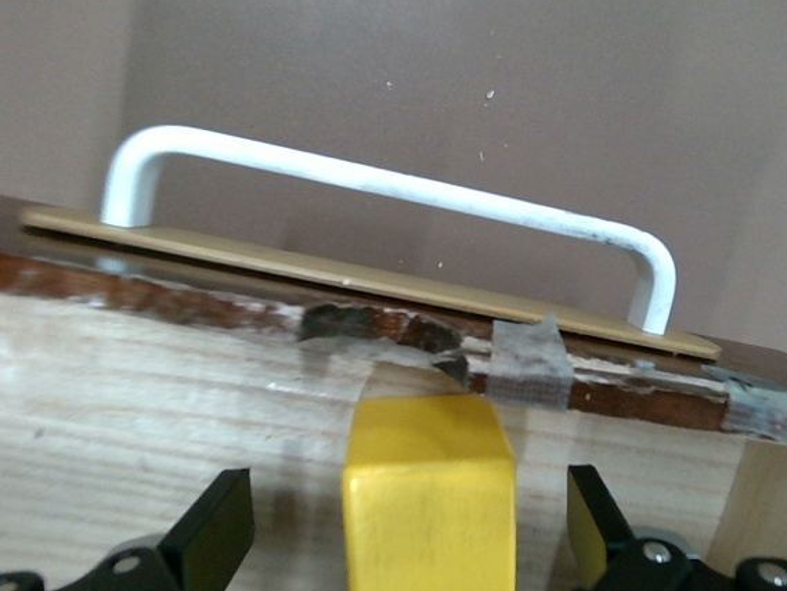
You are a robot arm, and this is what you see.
Switching this landscape shot to portrait by rotating it 90 degrees to the right, is the yellow block at (429,483) below or above the handle? below
If this photo were flipped upside down, would the handle appear above the yellow block at (429,483)? no
To line the handle up horizontally with the yellow block at (429,483) in the image, which way should it slide, left or right? right
To crop the yellow block at (429,483) out of the photo while keeping the handle, which edge should you trim from: bottom or top? bottom
